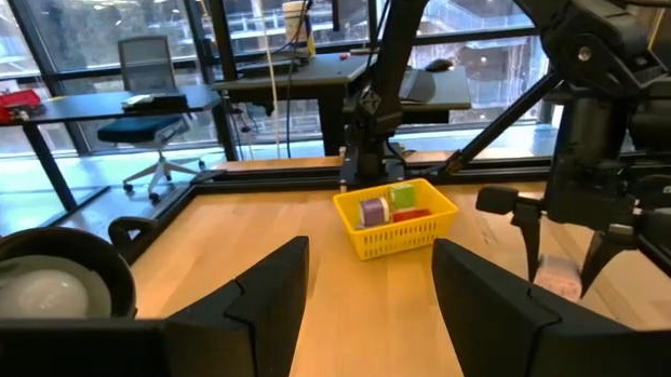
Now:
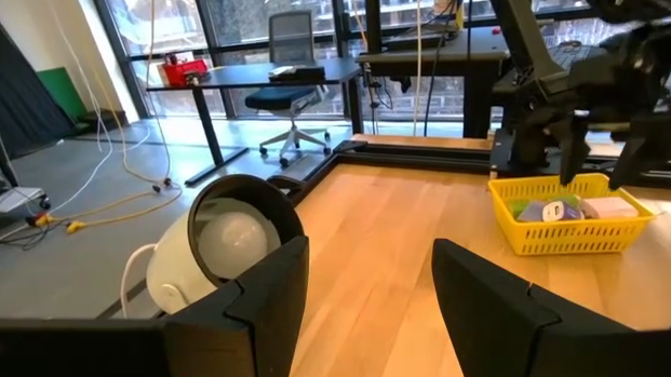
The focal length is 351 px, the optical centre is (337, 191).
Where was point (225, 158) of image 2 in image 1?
[79, 201]
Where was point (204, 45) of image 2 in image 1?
[37, 72]
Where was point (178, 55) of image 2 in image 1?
out of view
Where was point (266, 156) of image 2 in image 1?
[132, 193]
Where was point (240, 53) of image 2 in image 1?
[88, 80]
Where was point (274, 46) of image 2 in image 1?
[128, 73]
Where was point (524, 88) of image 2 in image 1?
[356, 110]
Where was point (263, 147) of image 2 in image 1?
[127, 183]
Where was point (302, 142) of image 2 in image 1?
[173, 173]
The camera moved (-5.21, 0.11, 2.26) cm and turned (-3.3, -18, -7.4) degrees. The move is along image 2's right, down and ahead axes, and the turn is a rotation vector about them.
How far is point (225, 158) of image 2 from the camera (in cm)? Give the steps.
In image 1: (79, 201)
Lens distortion: small
With the camera's turn undone = (79, 201) rotated by (3.3, 18, 7.4) degrees = (222, 159)
Shift in x = 222 - 225 = -3 px, too small to triangulate
Depth ≈ 326.0 cm
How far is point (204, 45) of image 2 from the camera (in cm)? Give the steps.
In image 1: (37, 72)
Lens distortion: small
With the camera's turn undone = (37, 72) rotated by (3.3, 18, 7.4) degrees = (202, 46)
Shift in x = 202 - 204 = -2 px, too small to triangulate
Depth ≈ 392.4 cm
